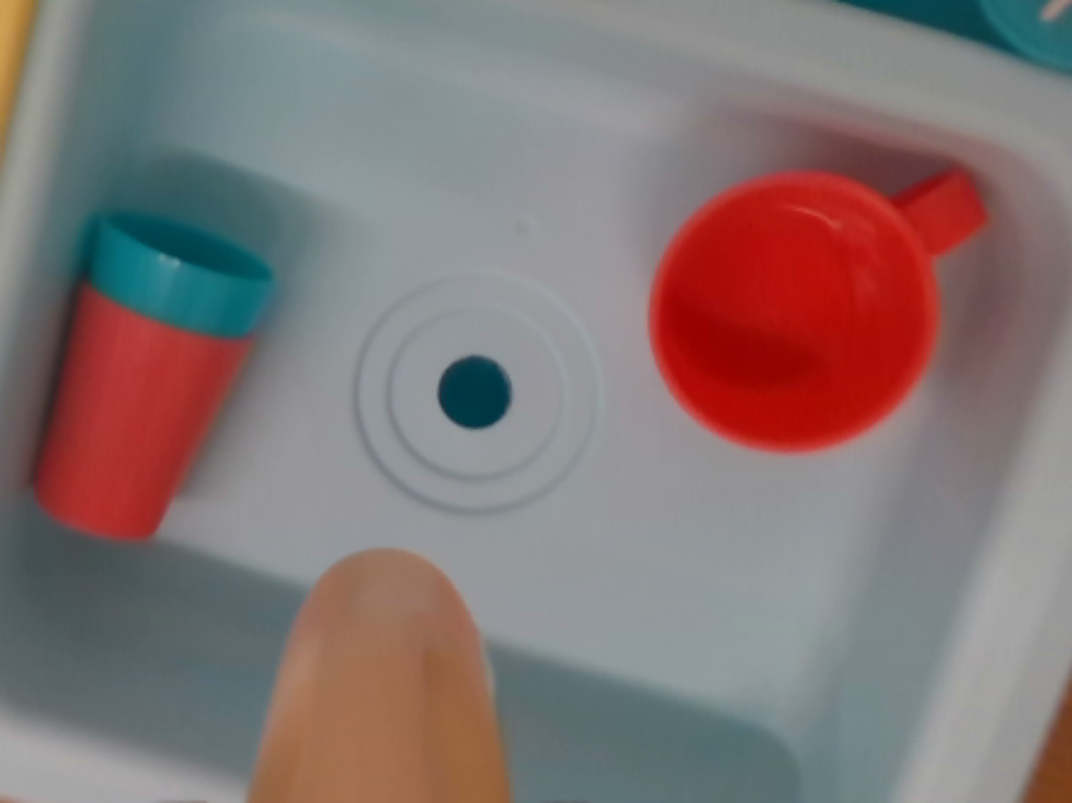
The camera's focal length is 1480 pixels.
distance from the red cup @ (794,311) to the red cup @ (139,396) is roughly 15.2 cm
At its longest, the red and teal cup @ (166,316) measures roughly 7.5 cm.
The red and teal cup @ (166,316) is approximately 3.7 cm in width.
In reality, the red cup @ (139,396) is 3.4 cm wide.
